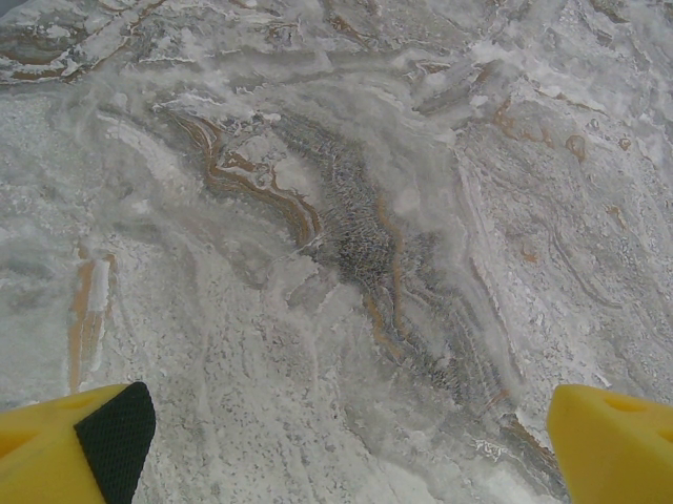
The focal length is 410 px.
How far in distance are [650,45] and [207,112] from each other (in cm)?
27.7

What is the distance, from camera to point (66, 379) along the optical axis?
0.144 m

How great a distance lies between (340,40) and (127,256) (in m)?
0.145

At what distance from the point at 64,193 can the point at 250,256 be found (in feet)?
0.249

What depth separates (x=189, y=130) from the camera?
0.584ft

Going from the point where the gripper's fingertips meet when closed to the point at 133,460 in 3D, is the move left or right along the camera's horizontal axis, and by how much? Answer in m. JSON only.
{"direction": "left", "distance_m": 0.045}

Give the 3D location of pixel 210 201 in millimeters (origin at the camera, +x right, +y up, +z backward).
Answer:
(-55, 22, -172)

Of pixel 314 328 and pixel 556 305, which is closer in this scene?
pixel 314 328

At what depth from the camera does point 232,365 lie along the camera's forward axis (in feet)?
0.518

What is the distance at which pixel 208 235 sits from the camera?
0.168 m

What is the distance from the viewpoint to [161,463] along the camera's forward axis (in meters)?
0.144

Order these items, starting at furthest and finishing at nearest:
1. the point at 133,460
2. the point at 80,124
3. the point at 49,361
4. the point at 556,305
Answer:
the point at 556,305
the point at 80,124
the point at 49,361
the point at 133,460

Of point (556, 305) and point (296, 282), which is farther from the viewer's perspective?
point (556, 305)

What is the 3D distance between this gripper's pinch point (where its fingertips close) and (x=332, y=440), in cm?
7.6

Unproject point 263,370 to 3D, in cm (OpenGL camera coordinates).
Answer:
(-3.0, -4.6, -16.0)

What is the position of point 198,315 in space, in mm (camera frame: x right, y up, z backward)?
(-56, -24, -160)

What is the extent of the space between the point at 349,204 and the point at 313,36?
0.090 m

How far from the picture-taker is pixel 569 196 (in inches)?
8.48

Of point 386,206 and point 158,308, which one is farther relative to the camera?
point 386,206

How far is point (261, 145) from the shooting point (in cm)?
18.4

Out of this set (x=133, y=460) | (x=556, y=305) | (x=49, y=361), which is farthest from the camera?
(x=556, y=305)

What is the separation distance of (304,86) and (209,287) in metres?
0.105

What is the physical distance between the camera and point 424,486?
0.162 meters

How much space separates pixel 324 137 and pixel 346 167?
0.018 m

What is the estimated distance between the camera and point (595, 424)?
2.97 inches

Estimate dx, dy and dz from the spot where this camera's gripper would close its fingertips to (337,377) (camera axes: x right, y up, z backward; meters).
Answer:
(-0.003, -0.015, -0.073)

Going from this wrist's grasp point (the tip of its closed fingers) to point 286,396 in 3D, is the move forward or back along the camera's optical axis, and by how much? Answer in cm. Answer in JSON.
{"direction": "forward", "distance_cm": 6.7}
